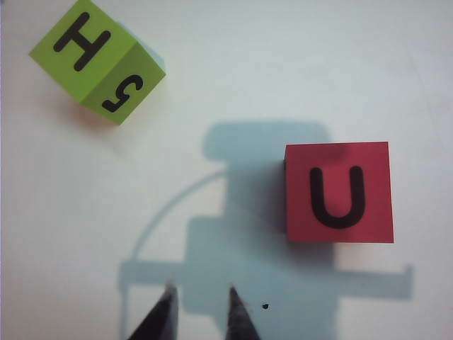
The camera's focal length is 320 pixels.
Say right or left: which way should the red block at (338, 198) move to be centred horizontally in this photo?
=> left
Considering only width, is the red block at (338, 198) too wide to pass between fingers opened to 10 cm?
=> no
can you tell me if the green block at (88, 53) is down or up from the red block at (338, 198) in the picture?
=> up
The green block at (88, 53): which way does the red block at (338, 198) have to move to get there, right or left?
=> left
